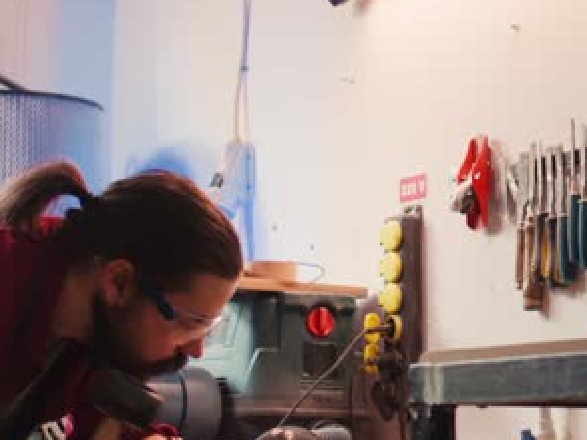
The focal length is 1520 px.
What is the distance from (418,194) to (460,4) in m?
0.39

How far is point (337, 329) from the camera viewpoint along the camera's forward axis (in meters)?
3.18

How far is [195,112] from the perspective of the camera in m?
4.13

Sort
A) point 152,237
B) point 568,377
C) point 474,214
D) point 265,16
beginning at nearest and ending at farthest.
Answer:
point 568,377
point 152,237
point 474,214
point 265,16

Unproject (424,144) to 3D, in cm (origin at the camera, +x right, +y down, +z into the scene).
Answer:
(27, -16, 312)

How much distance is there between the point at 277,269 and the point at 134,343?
144 centimetres

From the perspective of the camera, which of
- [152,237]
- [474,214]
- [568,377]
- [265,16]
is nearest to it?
[568,377]

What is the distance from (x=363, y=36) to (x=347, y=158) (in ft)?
0.89

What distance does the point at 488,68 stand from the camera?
2951 mm

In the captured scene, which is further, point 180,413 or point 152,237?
point 180,413

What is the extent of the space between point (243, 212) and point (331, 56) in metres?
0.54

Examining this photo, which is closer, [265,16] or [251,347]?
[251,347]

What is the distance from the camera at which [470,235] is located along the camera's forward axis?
2959 mm

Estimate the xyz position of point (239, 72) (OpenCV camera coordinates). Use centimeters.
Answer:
(-14, -38, 390)

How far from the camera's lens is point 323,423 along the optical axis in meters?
3.11

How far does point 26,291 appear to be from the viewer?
1.61 metres

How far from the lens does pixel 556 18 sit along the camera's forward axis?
279 cm

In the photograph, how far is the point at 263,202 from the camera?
3.77 m

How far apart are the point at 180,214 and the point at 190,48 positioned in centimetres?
256

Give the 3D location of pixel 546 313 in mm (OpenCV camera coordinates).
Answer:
(458, 169, 2748)

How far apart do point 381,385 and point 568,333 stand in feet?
1.84

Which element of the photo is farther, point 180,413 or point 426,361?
point 180,413

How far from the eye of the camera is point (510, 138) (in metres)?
2.87
